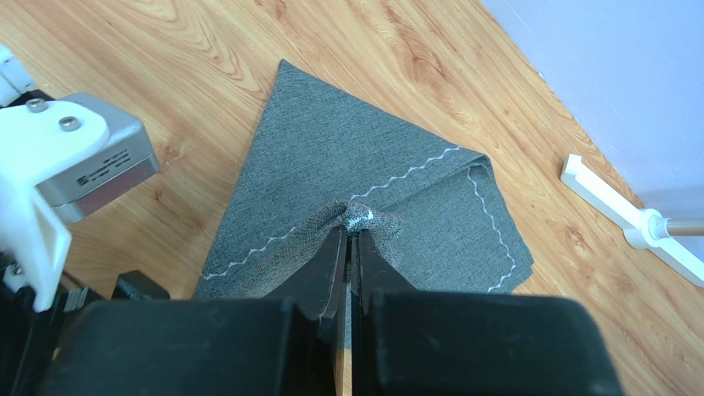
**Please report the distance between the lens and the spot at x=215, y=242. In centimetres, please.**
The depth is 28.5 cm.

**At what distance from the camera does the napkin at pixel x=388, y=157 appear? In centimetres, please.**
Looks like 36.6 cm.

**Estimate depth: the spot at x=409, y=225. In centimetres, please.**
I'd estimate 36.5 cm.

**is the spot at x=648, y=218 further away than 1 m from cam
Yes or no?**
no

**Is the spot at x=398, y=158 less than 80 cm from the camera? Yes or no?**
yes

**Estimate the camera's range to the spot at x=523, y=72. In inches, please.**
Close to 18.8 in.

